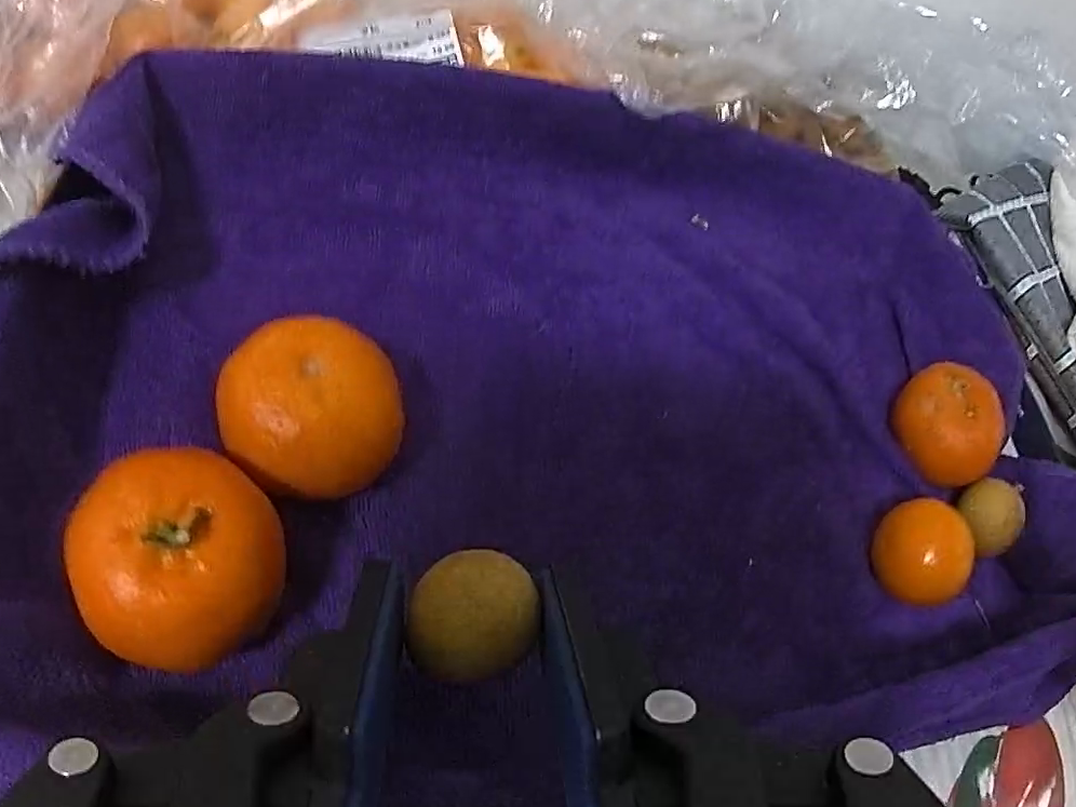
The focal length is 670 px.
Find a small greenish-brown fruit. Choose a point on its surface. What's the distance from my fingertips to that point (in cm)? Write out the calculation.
Where the fingertips would meet: at (467, 586), depth: about 13.1 cm
Small greenish-brown fruit: at (474, 616), depth: about 10.5 cm
Ahead = object depth - fingertip depth = 10.5 - 13.1 = -2.6 cm
Right of the fingertips: about 0.1 cm
Down from the fingertips: about -0.2 cm
Distance = sqrt(ahead^2 + right^2 + down^2) = sqrt((-2.6)^2 + 0.1^2 + (-0.2)^2) = 2.6 cm
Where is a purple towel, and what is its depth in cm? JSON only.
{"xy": [588, 313], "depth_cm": 19.3}
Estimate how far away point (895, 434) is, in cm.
18.9
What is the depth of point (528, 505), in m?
0.154
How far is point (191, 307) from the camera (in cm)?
16.5
